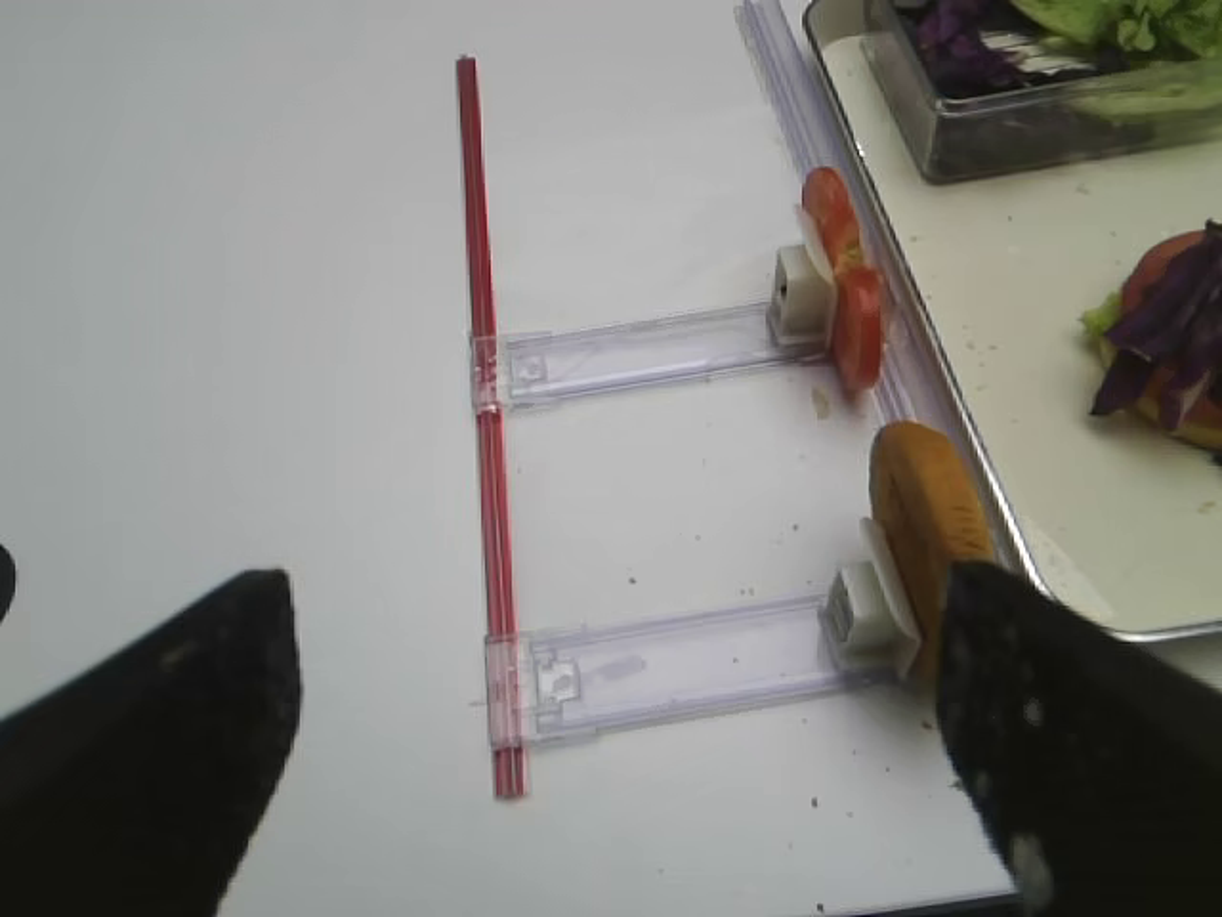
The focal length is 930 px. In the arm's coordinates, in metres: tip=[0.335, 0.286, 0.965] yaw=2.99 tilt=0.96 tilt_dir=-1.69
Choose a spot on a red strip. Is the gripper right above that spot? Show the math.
Red strip: pixel (489, 425)
Spot straight below the gripper: (647, 869)
Error right in the image ≈ -0.061 m
Error up in the image ≈ 0.171 m
Image right, in the arm's axes = (cos(yaw), sin(yaw)) = (cos(2.99), sin(2.99)) = (-0.989, 0.151)
Image up, in the arm's axes = (-sin(yaw), cos(yaw)) = (-0.151, -0.989)
Move = error right · image right + error up · image up = -0.061 · (-0.989, 0.151) + 0.171 · (-0.151, -0.989) = (0.035, -0.178) m
Goal = tip + move = (0.335, 0.286) + (0.035, -0.178) = (0.370, 0.108) m
Length of the move = √(0.035² + (-0.178)²) = 0.181 m
Lined up (within 0.02 m)? 0.181 ≥ 0.02, so no
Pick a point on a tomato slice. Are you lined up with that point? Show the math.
Tomato slice: pixel (860, 287)
Spot straight below the gripper: (647, 869)
Error right in the image ≈ 0.085 m
Error up in the image ≈ 0.186 m
Image right, in the arm's axes = (cos(yaw), sin(yaw)) = (cos(2.99), sin(2.99)) = (-0.989, 0.151)
Image up, in the arm's axes = (-sin(yaw), cos(yaw)) = (-0.151, -0.989)
Move = error right · image right + error up · image up = 0.085 · (-0.989, 0.151) + 0.186 · (-0.151, -0.989) = (-0.112, -0.171) m
Goal = tip + move = (0.335, 0.286) + (-0.112, -0.171) = (0.223, 0.115) m
Length of the move = √((-0.112)² + (-0.171)²) = 0.204 m
Lined up (within 0.02 m)? 0.204 ≥ 0.02, so no
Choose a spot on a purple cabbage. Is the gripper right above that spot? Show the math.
Purple cabbage: pixel (1173, 335)
Spot straight below the gripper: (647, 869)
Error right in the image ≈ 0.195 m
Error up in the image ≈ 0.165 m
Image right, in the arm's axes = (cos(yaw), sin(yaw)) = (cos(2.99), sin(2.99)) = (-0.989, 0.151)
Image up, in the arm's axes = (-sin(yaw), cos(yaw)) = (-0.151, -0.989)
Move = error right · image right + error up · image up = 0.195 · (-0.989, 0.151) + 0.165 · (-0.151, -0.989) = (-0.218, -0.134) m
Goal = tip + move = (0.335, 0.286) + (-0.218, -0.134) = (0.117, 0.152) m
Length of the move = √((-0.218)² + (-0.134)²) = 0.256 m
Lined up (within 0.02 m)? 0.256 ≥ 0.02, so no
